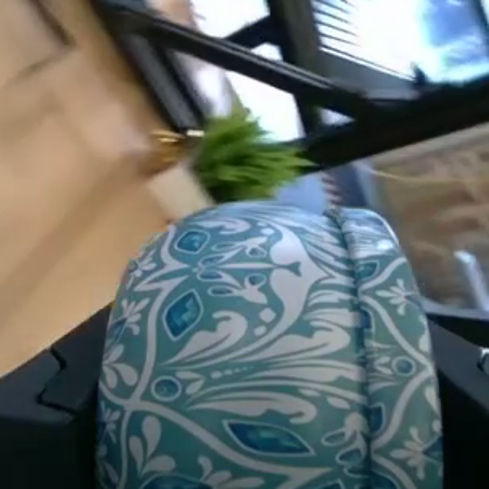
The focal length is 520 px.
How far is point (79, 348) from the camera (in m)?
0.074
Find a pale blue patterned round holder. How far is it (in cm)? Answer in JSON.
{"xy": [269, 404], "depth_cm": 5.9}
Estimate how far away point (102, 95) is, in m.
0.541
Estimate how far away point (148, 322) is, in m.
0.068
